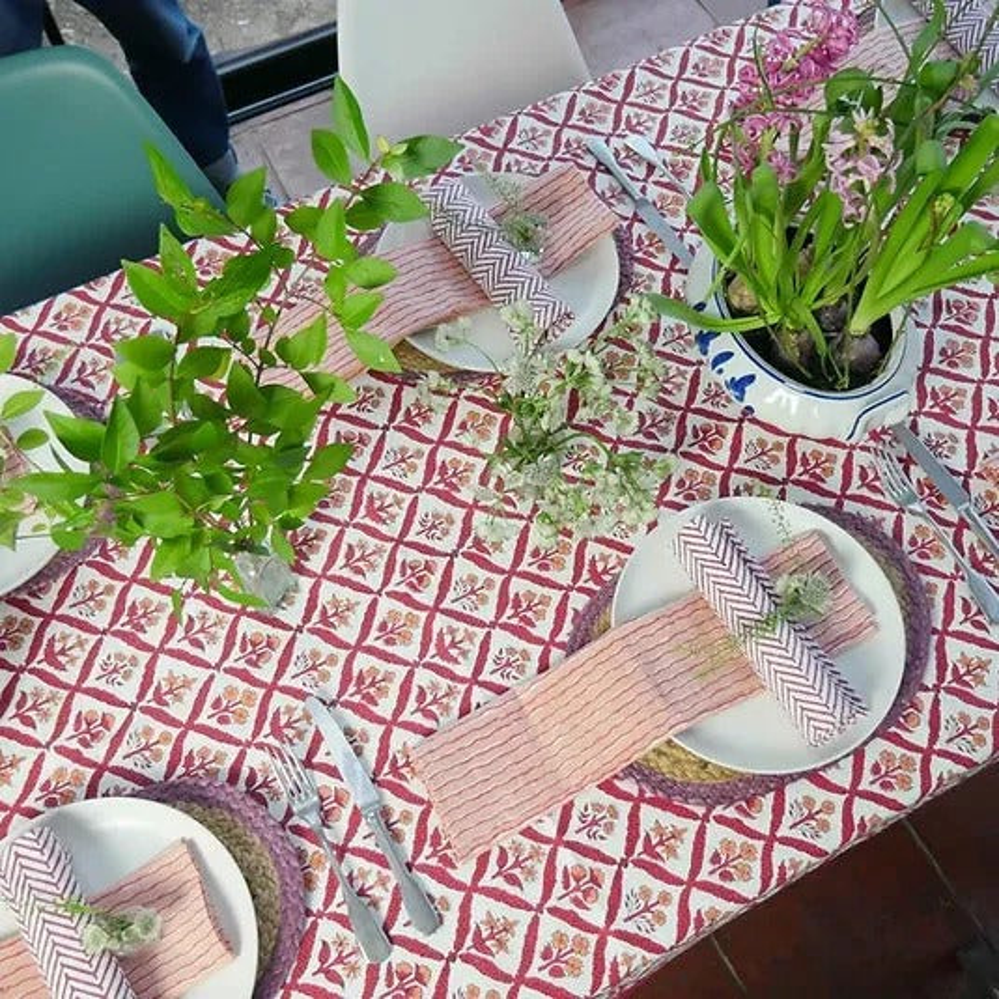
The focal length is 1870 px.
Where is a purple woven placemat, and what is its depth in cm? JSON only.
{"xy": [906, 689], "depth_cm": 160.4}
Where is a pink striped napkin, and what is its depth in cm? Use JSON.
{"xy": [607, 708], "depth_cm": 157.5}
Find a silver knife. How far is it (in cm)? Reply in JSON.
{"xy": [372, 815], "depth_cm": 155.8}
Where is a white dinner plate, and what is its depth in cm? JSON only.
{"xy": [764, 714], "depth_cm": 159.1}
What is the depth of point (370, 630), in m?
1.640
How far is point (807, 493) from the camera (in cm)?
169.9
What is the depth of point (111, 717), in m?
1.605
